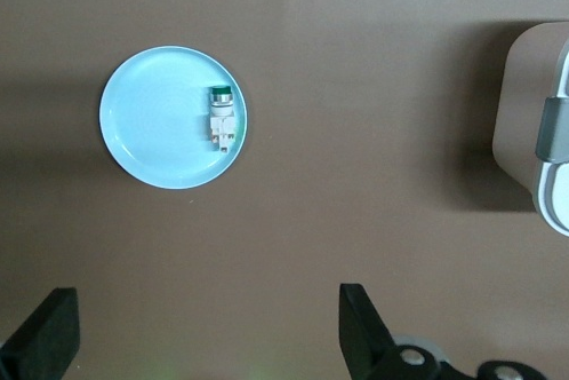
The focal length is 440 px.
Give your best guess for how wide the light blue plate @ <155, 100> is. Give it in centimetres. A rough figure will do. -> About 18 centimetres.
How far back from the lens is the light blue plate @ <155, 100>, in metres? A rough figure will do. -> About 0.57 metres.
